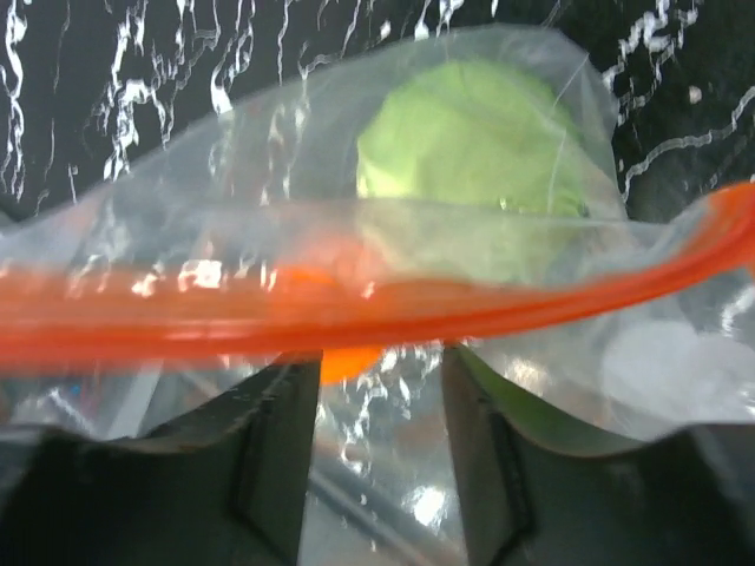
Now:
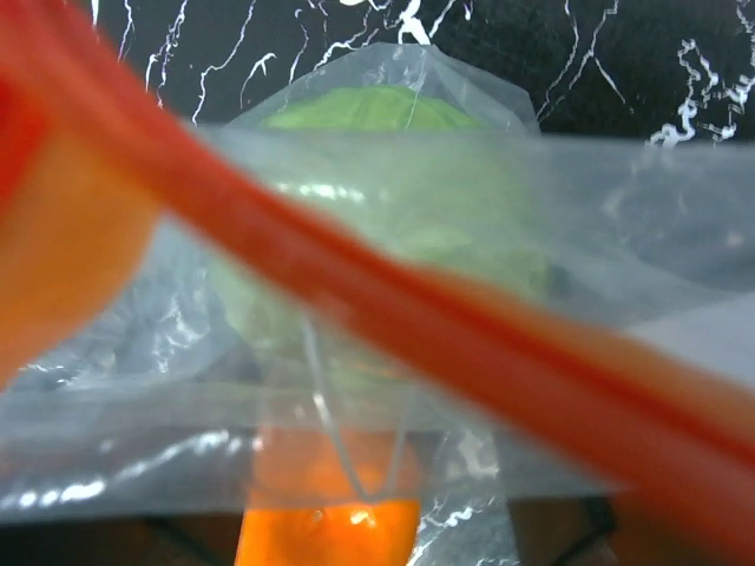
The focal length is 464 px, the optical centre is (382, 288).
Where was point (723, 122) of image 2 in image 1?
[689, 8]
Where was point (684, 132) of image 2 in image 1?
[660, 19]
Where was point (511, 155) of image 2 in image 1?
[531, 46]
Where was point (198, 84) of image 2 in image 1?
[282, 11]
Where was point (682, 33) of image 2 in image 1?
out of view
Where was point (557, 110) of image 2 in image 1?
[566, 10]
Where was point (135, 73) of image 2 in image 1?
[228, 6]
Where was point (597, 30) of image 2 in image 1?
out of view
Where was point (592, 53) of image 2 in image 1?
out of view
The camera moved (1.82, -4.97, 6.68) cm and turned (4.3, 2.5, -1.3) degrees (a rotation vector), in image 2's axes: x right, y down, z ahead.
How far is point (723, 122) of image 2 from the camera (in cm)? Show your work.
Match in image 1: (689, 8)
Lens distortion: small
Without the rotation = (689, 8) rotated by (-4.3, -2.5, 1.3) degrees = (655, 66)
Parallax in x = 655 - 723 = -68 px
Pixels from centre = 655 - 382 = 273 px
Depth = (focal length * move right - pixels from centre * move ahead) / parallax = (464 * 1.82 - 273 * 6.68) / (-68) = (844.48 - 1823.64) / (-68) = -979.16 / (-68) = 14.4 cm
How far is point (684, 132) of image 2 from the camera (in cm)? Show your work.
Match in image 1: (660, 19)
Lens distortion: small
Without the rotation = (660, 19) rotated by (-4.3, -2.5, 1.3) degrees = (629, 75)
Parallax in y = 75 - 132 = -57 px
Pixels from centre = 75 - 288 = -213 px
Depth = (focal length * move down - pixels from centre * move ahead) / parallax = (464 * (-4.97) - (-213) * 6.68) / (-57) = (-2306.08 - (-1422.84)) / (-57) = -883.24 / (-57) = 15.5 cm
